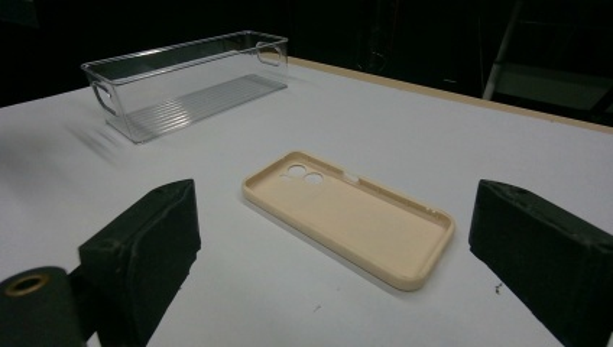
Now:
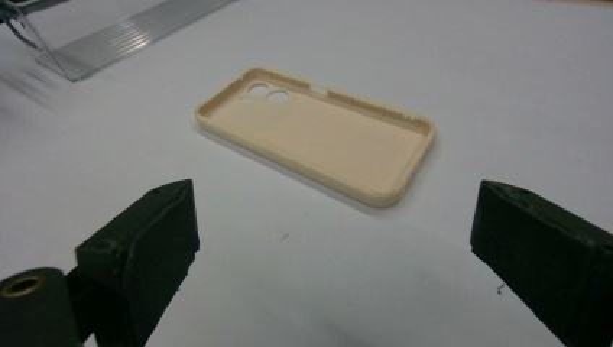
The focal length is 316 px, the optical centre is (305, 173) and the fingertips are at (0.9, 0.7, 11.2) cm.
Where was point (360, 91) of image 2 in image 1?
[386, 182]
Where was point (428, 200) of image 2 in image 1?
[450, 288]
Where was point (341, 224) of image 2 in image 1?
[370, 303]
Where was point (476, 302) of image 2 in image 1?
out of view
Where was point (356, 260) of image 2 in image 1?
[383, 339]
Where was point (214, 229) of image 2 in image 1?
[253, 292]
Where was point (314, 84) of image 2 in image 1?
[347, 171]
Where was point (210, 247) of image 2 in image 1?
[248, 310]
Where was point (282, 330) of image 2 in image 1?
out of view
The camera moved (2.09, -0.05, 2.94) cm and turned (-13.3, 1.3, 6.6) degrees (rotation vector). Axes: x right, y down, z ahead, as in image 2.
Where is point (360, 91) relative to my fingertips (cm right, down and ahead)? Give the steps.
In image 1: (386, 182)
Lens distortion: small, but the shift is too small to rely on once the turn is undone
Depth by eye: about 26.0 cm
Right of the camera = (x - centre x) * depth / focal length = (360 - 305) * 26.0 / 316 = 4.5 cm
Down from the camera = (y - centre y) * depth / focal length = (91 - 173) * 26.0 / 316 = -6.7 cm
Offset = (right, down, depth) - fingertips = (4.5, -6.7, 26.0) - (0.9, 0.7, 11.2) = (3.6, -7.4, 14.8) cm
Would the fingertips close on that exact spot? no
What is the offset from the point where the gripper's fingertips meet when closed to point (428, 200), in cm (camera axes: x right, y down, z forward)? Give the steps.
In image 1: (450, 288)
Lens distortion: small, but the shift is too small to rely on once the turn is undone
Depth by eye: about 18.3 cm
Right of the camera = (x - centre x) * depth / focal length = (428 - 305) * 18.3 / 316 = 7.1 cm
Down from the camera = (y - centre y) * depth / focal length = (200 - 173) * 18.3 / 316 = 1.6 cm
Offset = (right, down, depth) - fingertips = (7.1, 1.6, 18.3) - (0.9, 0.7, 11.2) = (6.2, 0.9, 7.1) cm
Would the fingertips close on that exact spot? no
